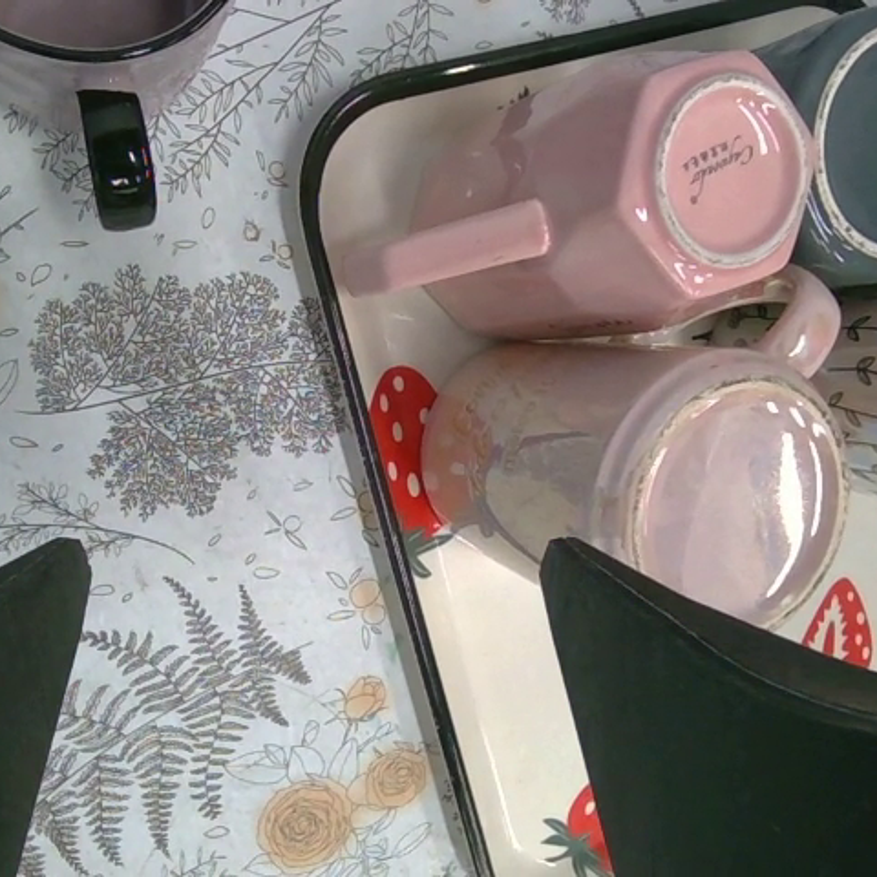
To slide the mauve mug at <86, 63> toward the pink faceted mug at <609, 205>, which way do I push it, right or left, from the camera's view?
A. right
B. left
A

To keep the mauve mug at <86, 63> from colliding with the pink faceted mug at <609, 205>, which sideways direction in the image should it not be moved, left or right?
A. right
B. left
A

